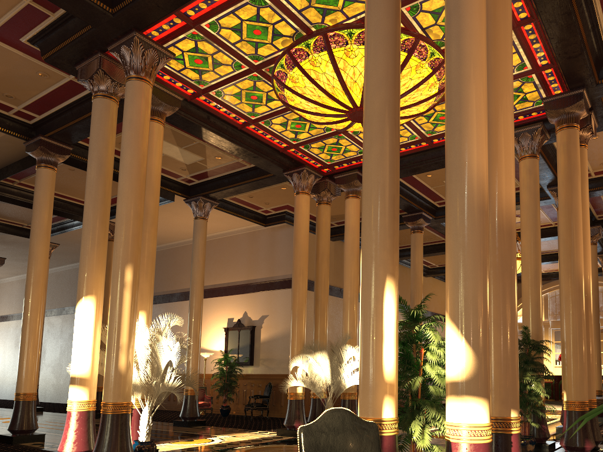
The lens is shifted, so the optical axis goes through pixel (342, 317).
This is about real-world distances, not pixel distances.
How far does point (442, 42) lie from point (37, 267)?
831 centimetres

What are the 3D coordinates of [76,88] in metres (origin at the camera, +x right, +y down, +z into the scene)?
(-4.66, -3.97, 8.88)

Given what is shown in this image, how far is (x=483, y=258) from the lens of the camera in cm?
409

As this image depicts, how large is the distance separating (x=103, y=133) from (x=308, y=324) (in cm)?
957

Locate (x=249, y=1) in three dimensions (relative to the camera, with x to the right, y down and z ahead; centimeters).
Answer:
(-128, -417, 675)

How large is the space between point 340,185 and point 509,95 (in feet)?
23.3

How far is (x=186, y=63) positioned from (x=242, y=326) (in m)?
9.80

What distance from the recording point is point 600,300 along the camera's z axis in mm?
23329

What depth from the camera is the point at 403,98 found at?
27.0ft

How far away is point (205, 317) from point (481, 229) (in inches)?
600

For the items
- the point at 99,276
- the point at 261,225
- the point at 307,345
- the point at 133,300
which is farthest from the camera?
the point at 261,225

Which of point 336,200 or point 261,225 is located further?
point 261,225

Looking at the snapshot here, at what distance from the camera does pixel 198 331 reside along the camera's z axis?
13.1 metres

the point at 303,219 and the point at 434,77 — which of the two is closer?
the point at 434,77

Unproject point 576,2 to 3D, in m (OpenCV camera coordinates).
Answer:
(2.90, -3.97, 6.46)

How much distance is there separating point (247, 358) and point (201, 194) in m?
5.71

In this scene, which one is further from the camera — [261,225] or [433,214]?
[261,225]

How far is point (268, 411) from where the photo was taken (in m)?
15.1

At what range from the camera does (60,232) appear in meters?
16.9

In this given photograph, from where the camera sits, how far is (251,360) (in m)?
16.5

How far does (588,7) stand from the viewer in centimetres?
680

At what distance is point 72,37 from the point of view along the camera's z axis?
715cm

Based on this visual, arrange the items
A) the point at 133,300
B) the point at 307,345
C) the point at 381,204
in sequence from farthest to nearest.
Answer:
the point at 307,345
the point at 133,300
the point at 381,204
